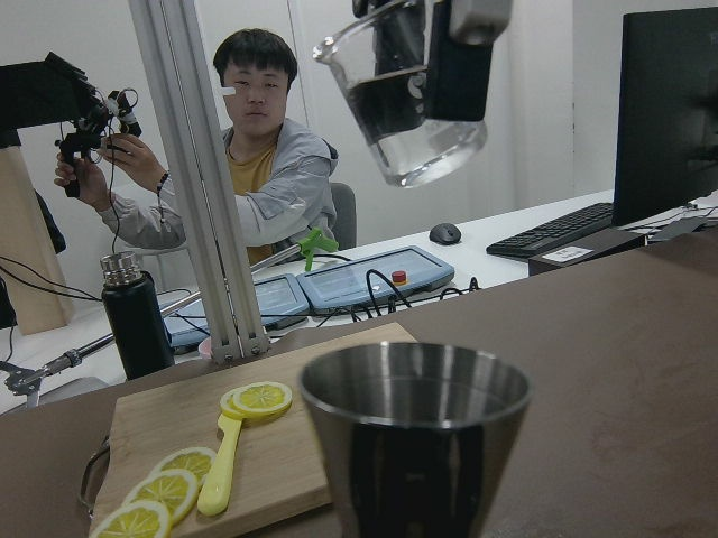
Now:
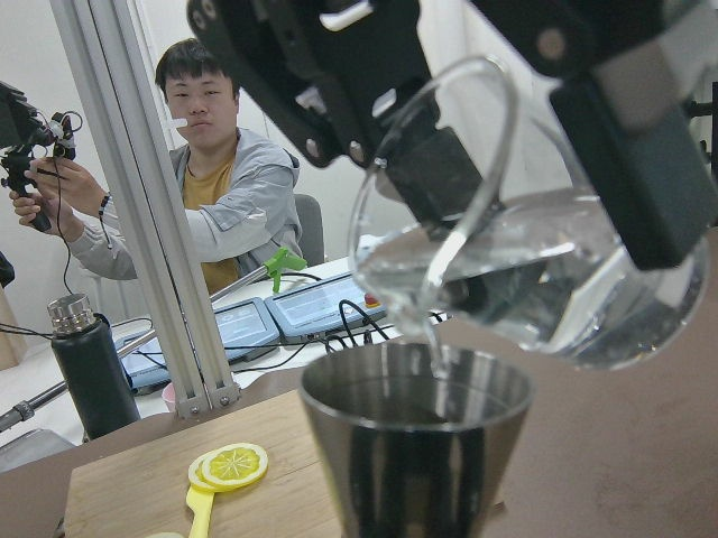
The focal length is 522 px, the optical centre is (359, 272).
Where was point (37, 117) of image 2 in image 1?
[96, 95]
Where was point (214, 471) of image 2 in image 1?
[244, 401]
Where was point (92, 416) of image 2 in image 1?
[135, 363]
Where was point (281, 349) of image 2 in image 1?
[309, 319]
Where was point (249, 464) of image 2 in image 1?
[275, 398]
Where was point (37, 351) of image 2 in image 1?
[84, 314]
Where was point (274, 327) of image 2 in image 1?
[304, 300]
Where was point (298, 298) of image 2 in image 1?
[329, 276]
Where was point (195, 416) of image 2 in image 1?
[228, 362]
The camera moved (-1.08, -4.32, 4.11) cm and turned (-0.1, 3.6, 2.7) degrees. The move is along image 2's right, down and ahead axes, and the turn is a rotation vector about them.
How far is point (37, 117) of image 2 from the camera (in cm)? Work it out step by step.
In image 1: (96, 95)
Lens distortion: small
Corrected for the turn = (96, 95) rotated by (0.1, -3.6, -2.7) degrees = (45, 102)
Shift in y = 102 - 117 = -15 px
Pixels from centre = 102 - 272 = -170 px
Depth = (focal length * move down - pixels from centre * move ahead) / shift = (522 * (-4.32) - (-170) * 4.11) / (-15) = (-2255.04 - (-698.7)) / (-15) = -1556.34 / (-15) = 103.8 cm
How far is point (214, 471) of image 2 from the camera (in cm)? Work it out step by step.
In image 1: (244, 401)
Lens distortion: small
Corrected for the turn = (244, 401) rotated by (0.1, -3.6, -2.7) degrees = (215, 408)
Shift in y = 408 - 471 = -63 px
Pixels from centre = 408 - 272 = 136 px
Depth = (focal length * move down - pixels from centre * move ahead) / shift = (522 * (-4.32) - 136 * 4.11) / (-63) = (-2255.04 - 558.96) / (-63) = -2814 / (-63) = 44.7 cm
